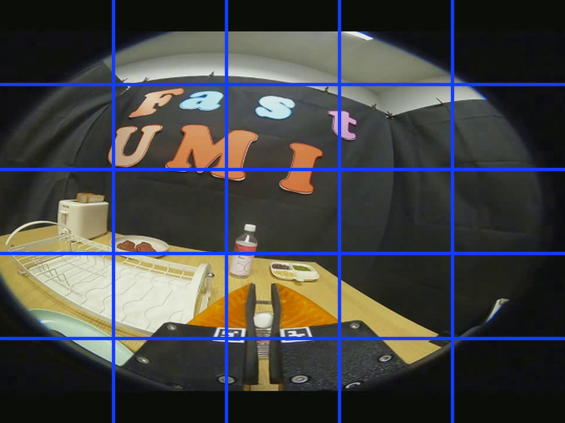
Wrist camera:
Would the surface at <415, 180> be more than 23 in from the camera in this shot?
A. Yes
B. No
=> A. Yes
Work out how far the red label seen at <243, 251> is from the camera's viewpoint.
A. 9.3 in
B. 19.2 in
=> B. 19.2 in
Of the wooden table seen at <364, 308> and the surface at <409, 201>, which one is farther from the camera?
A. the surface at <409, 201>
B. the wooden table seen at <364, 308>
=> A. the surface at <409, 201>
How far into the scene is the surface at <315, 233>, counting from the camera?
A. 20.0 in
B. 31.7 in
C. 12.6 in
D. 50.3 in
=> B. 31.7 in
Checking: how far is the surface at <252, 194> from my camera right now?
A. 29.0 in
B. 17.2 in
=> A. 29.0 in
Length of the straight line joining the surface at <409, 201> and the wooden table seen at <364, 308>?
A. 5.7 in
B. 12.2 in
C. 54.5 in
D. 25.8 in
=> D. 25.8 in
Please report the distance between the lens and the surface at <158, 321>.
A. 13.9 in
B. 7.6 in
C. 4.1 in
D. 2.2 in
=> B. 7.6 in
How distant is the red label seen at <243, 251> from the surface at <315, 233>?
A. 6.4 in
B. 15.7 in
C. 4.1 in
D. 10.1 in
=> B. 15.7 in
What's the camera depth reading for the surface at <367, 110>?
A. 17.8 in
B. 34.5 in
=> B. 34.5 in
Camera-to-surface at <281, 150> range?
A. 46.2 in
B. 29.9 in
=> B. 29.9 in
